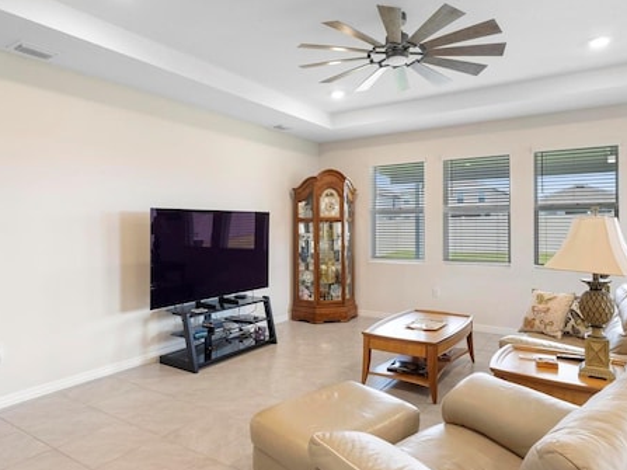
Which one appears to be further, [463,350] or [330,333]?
[330,333]

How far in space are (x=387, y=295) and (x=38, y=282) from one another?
4141 millimetres

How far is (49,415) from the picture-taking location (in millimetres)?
3066

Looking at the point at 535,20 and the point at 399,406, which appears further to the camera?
the point at 535,20

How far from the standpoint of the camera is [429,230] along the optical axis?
573cm

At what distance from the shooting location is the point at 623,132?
4479 millimetres

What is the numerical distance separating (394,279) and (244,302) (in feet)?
7.54

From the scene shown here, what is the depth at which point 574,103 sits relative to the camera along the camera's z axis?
14.6 feet

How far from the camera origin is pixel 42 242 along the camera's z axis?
3468 mm

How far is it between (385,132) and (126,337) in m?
4.02

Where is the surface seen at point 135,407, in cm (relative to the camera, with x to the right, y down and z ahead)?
(-128, 125, 318)

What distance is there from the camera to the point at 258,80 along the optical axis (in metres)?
4.45

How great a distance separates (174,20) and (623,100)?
14.1 ft

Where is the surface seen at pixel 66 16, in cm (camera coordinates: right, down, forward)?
(-165, -147, 301)

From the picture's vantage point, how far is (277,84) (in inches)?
180

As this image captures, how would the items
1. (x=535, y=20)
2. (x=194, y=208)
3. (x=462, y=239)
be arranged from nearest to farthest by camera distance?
(x=535, y=20), (x=194, y=208), (x=462, y=239)

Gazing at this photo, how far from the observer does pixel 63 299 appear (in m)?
3.61

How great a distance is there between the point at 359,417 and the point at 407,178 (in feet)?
14.5

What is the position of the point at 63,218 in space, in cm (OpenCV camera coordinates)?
(-201, -13, 360)

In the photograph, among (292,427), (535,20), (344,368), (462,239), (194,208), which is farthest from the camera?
(462,239)

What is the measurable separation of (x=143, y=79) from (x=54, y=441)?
2.86 m

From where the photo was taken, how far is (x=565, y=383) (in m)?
2.18
